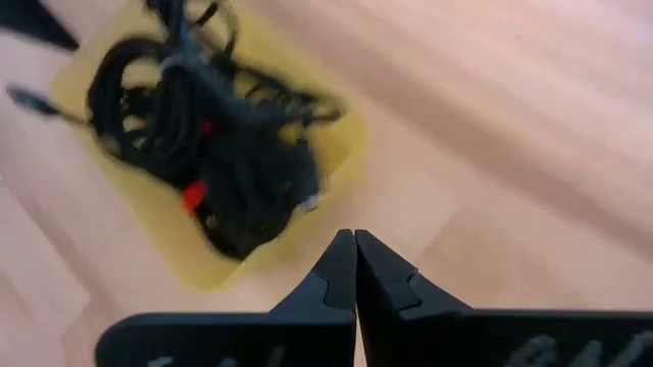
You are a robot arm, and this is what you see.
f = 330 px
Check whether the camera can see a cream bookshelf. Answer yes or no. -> No.
